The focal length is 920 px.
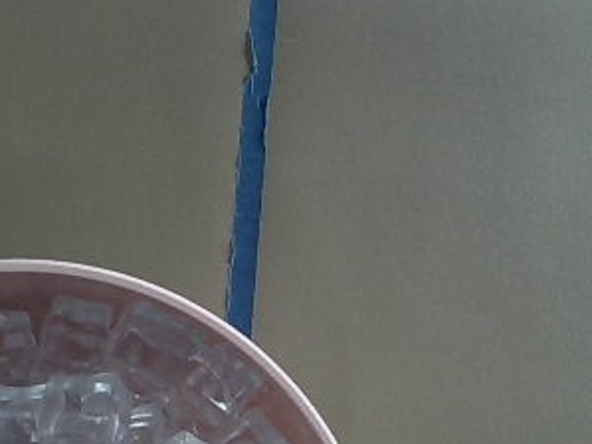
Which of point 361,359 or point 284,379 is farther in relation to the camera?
point 361,359

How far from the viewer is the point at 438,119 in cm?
35.3

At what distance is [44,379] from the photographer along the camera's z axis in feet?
0.96

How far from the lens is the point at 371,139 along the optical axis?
0.35 metres

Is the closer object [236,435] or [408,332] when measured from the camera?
[236,435]

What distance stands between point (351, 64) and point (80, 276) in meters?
0.15

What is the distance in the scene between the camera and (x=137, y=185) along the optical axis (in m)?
0.34

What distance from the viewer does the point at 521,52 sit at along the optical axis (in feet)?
1.17

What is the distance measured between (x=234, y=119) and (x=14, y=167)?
8.5 centimetres

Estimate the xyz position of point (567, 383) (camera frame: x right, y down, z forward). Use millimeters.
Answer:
(103, 62, 356)

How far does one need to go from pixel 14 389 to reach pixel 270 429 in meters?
0.09

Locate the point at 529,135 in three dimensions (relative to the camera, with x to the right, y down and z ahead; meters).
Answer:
(0.087, -0.032, 0.356)

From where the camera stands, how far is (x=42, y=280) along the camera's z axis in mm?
262

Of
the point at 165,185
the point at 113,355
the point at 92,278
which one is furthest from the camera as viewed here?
the point at 165,185

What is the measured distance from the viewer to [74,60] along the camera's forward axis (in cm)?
34.2

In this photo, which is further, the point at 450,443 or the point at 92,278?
the point at 450,443

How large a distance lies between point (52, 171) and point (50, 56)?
4.3 centimetres

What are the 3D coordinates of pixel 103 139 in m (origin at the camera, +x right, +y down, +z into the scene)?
(-0.072, -0.031, 0.343)

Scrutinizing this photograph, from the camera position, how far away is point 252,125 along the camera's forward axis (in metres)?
0.35

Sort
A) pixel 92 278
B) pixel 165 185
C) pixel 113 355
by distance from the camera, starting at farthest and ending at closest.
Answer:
pixel 165 185 > pixel 113 355 > pixel 92 278

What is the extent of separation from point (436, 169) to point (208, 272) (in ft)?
0.31

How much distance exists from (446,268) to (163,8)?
14.5 centimetres

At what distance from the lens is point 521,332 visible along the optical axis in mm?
355
